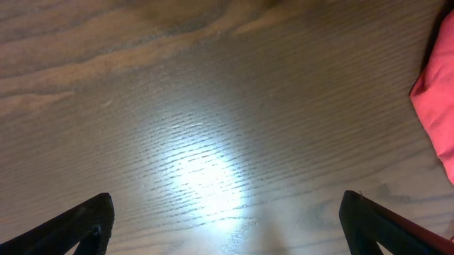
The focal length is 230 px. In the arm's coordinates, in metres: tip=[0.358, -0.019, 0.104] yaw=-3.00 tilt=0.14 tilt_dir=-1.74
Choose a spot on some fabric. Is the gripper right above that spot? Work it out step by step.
Fabric: pixel (433, 91)
Going straight down, the gripper lands at: (220, 127)
Gap right in the picture ≈ 0.179 m
Gap up in the picture ≈ 0.033 m
Picture right, in the arm's axes = (cos(yaw), sin(yaw)) = (cos(-3.00), sin(-3.00)) = (-0.990, -0.141)
Picture up, in the arm's axes = (-sin(yaw), cos(yaw)) = (0.141, -0.990)
Move = gap right * picture right + gap up * picture up = 0.179 * (-0.990, -0.141) + 0.033 * (0.141, -0.990) = (-0.173, -0.058) m
Target = tip + move = (0.358, -0.019) + (-0.173, -0.058) = (0.185, -0.077) m
Distance to move = sqrt((-0.173)^2 + (-0.058)^2) = 0.182 m
Lined up (within 0.02 m)? 0.182 >= 0.02, so no
